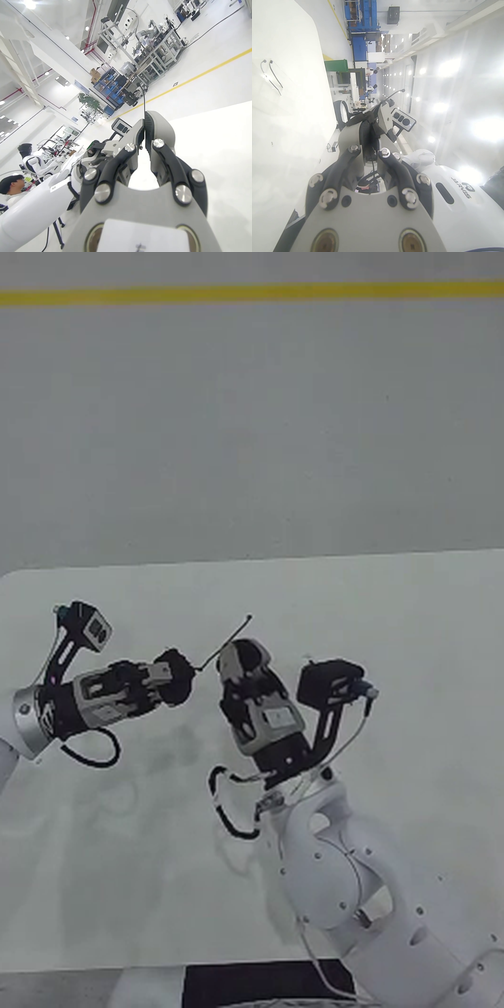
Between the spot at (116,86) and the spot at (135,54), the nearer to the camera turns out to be the spot at (135,54).
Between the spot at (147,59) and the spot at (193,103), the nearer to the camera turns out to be the spot at (193,103).
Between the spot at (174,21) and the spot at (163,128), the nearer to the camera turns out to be the spot at (163,128).
